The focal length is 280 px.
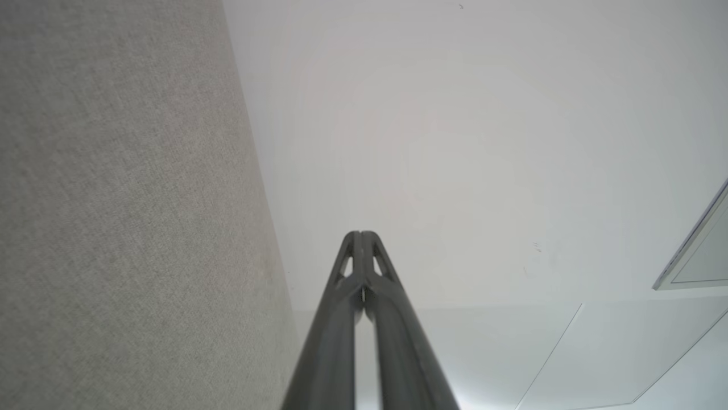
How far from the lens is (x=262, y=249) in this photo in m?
0.35

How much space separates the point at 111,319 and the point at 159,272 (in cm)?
4.0

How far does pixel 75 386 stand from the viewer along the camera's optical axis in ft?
0.43

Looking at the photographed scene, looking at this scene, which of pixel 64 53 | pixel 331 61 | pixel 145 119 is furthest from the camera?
pixel 331 61

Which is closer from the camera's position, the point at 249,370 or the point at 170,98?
the point at 170,98

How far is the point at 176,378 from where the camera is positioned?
197 millimetres

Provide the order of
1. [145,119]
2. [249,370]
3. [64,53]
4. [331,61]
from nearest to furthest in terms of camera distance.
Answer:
[64,53], [145,119], [249,370], [331,61]

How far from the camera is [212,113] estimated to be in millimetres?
260

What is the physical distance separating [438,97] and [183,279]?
47.1 centimetres

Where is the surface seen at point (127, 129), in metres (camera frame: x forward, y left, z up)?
(0.168, 0.146, 0.040)

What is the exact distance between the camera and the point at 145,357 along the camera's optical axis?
0.17m

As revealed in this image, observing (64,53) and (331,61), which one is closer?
(64,53)

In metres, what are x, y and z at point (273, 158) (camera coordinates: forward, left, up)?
(0.591, 0.189, 0.077)

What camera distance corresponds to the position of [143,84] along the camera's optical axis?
0.18 m

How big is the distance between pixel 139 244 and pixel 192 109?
0.389ft

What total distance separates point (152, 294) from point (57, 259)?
0.06 metres

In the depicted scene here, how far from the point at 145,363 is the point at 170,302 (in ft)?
0.13

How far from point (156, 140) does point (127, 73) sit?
0.04m

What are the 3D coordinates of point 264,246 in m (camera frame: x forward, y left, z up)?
(0.352, 0.124, -0.065)

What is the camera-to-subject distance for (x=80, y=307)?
13.8cm

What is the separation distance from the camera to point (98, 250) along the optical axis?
149 mm

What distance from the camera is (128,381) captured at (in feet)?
0.53

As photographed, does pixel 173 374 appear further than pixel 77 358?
Yes
